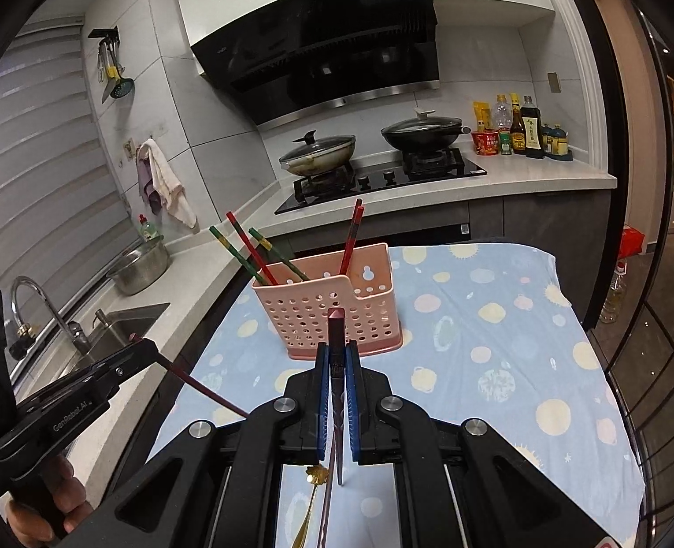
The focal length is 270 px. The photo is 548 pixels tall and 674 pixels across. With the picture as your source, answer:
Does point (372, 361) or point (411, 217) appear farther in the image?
point (411, 217)

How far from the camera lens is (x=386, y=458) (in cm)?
6.4

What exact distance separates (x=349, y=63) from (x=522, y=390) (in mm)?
1207

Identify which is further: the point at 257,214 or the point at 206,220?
the point at 257,214

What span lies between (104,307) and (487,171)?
4.810 feet

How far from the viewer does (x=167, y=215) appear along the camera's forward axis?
2.990 feet

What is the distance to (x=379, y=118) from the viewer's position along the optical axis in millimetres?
1134

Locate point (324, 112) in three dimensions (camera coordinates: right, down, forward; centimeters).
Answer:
(-6.1, -78.0, 115.6)

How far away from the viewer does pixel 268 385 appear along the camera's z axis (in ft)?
1.279

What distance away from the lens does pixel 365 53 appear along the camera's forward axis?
83.4cm

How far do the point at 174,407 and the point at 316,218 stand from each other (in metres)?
0.651

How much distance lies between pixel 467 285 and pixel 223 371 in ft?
1.526

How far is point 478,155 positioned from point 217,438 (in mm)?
1283

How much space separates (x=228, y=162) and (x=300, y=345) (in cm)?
87.9

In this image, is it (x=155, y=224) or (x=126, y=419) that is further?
(x=155, y=224)

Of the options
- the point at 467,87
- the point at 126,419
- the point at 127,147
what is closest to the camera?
the point at 126,419

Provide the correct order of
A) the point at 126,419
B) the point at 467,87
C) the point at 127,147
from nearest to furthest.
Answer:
1. the point at 126,419
2. the point at 127,147
3. the point at 467,87

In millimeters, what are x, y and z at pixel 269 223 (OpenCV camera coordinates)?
(-228, -171, 896)

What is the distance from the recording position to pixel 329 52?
81.2 cm

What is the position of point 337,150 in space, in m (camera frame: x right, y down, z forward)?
(0.001, -0.452, 0.927)

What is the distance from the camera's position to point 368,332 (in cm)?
37.4

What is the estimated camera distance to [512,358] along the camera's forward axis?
30.2 cm

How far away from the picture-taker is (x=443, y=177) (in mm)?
796
